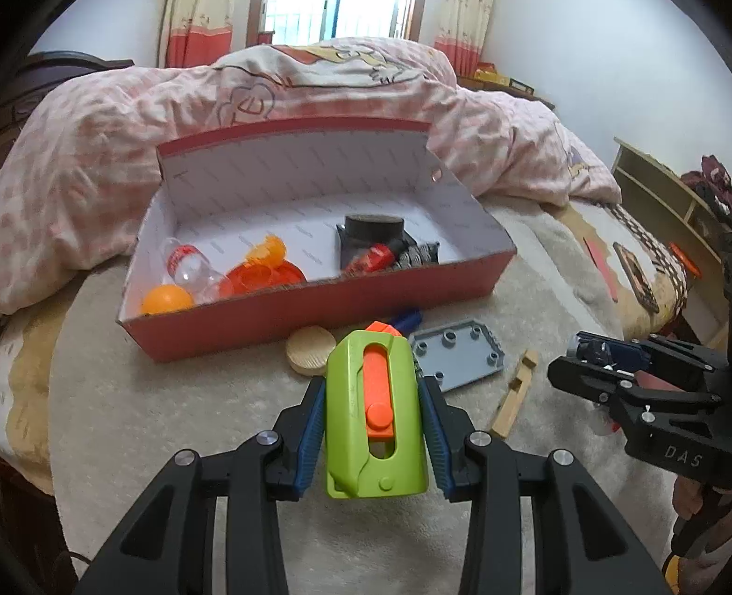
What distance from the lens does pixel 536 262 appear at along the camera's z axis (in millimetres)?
281

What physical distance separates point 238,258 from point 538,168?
0.46 m

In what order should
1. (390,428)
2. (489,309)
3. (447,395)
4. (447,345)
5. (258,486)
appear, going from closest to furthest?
(258,486) < (390,428) < (447,395) < (447,345) < (489,309)

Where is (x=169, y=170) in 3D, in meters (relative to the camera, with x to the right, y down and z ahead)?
(-0.183, -0.120, 0.202)

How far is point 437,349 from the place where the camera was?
0.606 feet

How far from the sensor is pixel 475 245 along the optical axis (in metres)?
0.25

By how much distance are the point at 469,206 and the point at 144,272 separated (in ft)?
0.91

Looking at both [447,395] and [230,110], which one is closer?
[447,395]

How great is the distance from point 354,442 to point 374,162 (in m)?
0.27

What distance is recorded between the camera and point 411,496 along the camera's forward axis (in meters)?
0.12

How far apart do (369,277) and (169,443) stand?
0.16 m

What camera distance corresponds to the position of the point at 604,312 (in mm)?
250

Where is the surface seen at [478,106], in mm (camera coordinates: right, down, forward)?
(154, -268, 311)

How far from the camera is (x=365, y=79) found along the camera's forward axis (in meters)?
0.27

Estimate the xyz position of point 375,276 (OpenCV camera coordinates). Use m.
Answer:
(0.006, -0.012, 0.164)

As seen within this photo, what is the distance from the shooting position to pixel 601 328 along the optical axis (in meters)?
0.23

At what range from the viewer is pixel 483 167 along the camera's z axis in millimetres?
334

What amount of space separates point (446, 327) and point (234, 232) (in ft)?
0.66

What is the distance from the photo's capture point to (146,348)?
142 millimetres

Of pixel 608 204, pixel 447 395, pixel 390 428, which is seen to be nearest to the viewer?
pixel 390 428

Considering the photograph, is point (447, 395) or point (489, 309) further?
point (489, 309)

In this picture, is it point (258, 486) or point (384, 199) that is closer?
point (258, 486)
